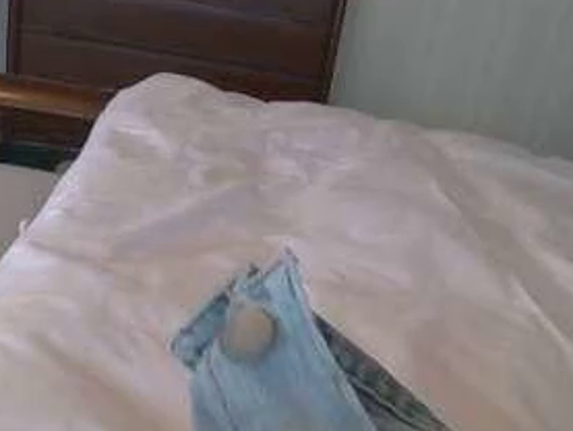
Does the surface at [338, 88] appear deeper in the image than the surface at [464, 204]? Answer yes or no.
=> Yes.
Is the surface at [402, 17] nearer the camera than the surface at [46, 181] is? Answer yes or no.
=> No.
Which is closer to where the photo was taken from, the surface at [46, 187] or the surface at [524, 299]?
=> The surface at [524, 299].
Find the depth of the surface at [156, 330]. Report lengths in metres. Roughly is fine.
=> 0.5 m.
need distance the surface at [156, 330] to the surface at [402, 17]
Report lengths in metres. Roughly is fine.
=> 3.1 m.
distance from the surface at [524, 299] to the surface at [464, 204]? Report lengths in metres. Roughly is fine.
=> 0.3 m.
